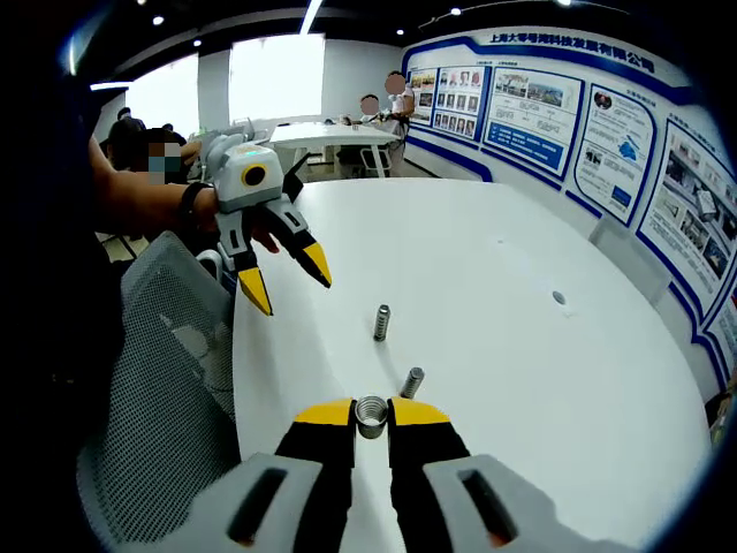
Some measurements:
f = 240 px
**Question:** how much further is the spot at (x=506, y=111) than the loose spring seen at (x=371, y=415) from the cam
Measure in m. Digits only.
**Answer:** 1.68

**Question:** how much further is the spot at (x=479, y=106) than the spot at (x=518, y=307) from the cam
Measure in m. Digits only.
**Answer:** 1.72

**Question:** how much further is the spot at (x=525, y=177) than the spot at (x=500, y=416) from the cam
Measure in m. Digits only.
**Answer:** 1.68

